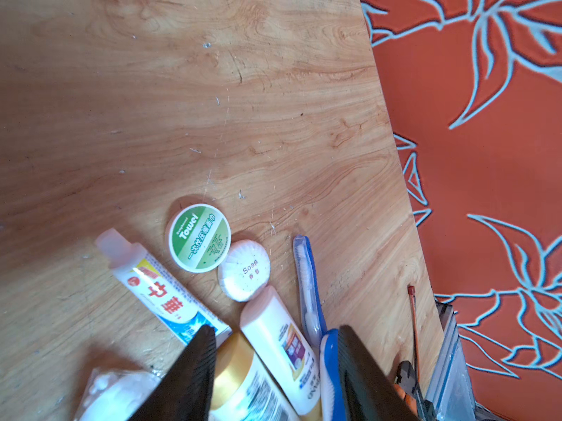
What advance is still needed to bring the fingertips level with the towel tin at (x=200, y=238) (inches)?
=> Around 3.0 in forward.
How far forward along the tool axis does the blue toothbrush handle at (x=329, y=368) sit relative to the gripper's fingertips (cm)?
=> Approximately 6.1 cm.
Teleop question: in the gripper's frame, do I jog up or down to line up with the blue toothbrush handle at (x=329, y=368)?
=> It's down in the gripper's frame.
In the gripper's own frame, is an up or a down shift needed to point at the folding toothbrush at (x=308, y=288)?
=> Move down.
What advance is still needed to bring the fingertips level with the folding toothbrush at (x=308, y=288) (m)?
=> It's 0.108 m.
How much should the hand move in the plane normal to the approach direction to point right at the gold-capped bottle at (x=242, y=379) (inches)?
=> It's 1.0 in left and 3.4 in down in the gripper's frame.
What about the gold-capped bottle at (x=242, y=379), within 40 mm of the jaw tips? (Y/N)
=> N.
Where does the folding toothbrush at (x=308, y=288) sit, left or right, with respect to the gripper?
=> Confirmed: right.
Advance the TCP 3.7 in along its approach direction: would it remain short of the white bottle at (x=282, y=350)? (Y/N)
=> N.
